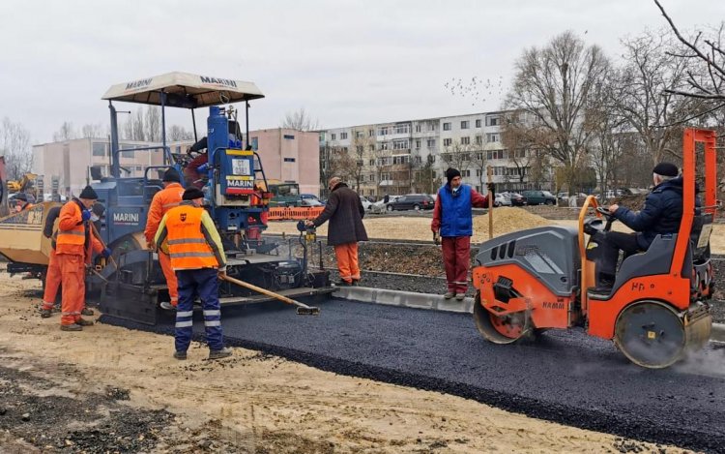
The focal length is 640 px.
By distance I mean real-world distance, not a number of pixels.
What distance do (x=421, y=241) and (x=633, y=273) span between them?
31.1 feet

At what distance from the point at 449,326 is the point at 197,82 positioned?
14.3 feet

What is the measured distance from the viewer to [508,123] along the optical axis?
49594 millimetres

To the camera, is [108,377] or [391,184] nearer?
[108,377]

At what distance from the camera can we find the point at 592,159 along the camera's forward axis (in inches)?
2021

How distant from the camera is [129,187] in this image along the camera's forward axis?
8.68 meters

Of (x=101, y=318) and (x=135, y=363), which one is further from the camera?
(x=101, y=318)

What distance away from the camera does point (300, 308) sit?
7.07 metres

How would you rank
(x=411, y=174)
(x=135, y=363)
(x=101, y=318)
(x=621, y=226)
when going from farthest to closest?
(x=411, y=174) → (x=621, y=226) → (x=101, y=318) → (x=135, y=363)

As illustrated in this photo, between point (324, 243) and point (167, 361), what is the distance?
9.30 meters

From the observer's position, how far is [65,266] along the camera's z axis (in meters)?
7.43

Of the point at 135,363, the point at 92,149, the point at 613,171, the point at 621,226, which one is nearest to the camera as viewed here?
the point at 135,363

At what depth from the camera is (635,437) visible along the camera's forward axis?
12.4 ft

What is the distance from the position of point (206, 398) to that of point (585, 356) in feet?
10.4

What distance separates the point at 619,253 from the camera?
5453 millimetres

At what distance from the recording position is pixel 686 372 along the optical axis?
493cm

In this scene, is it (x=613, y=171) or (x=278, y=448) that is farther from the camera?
(x=613, y=171)

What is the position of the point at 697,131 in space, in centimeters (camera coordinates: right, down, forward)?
(254, -72, 488)

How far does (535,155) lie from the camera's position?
171ft

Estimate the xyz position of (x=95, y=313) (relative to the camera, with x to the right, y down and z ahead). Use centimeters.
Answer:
(-348, 112, 841)

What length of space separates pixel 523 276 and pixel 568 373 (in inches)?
38.1

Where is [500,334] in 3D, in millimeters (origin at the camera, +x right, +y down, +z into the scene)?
(1278, 996, 5984)

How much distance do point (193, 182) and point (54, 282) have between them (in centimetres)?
209
